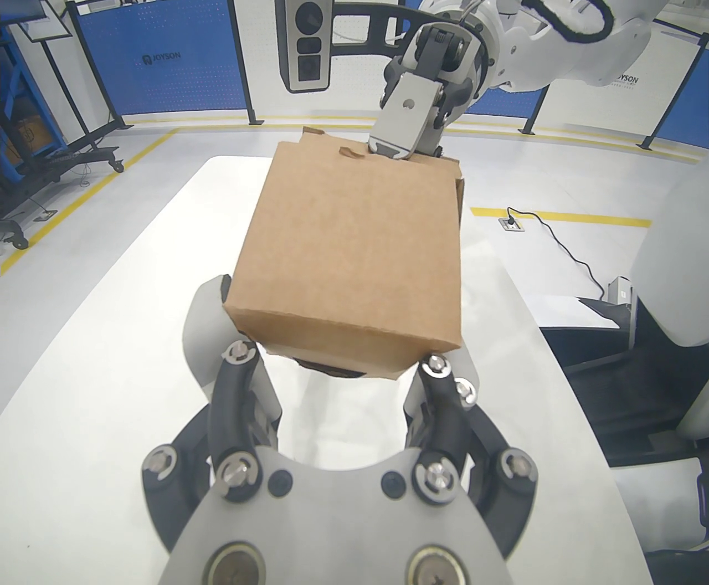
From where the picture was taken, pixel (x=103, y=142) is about 248 cm away.
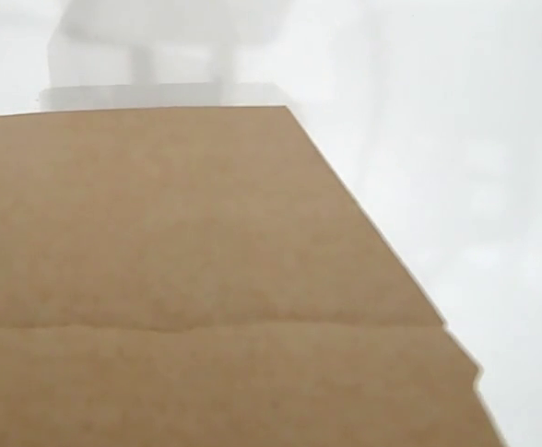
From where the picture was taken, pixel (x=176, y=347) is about 4 cm away.
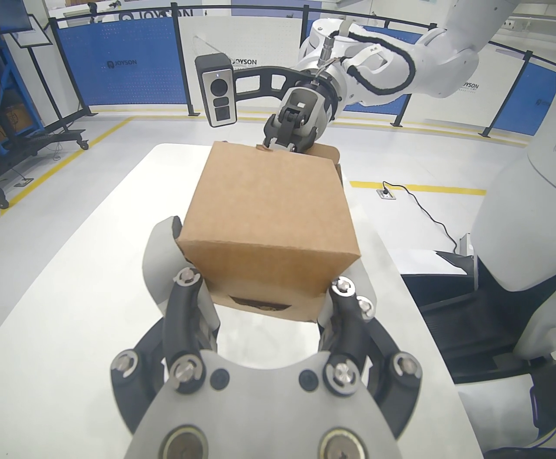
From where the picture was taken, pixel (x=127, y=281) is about 31 cm away.
